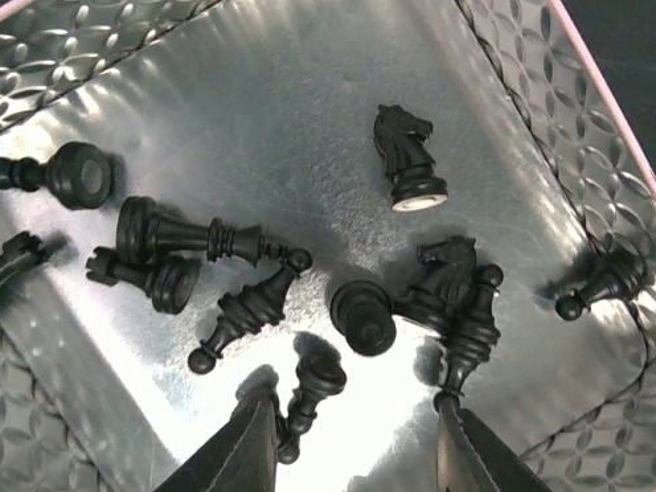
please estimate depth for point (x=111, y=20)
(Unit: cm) Estimated at 13.7 cm.
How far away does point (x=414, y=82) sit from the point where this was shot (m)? Close to 0.159 m.
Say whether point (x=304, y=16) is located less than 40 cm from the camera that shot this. Yes
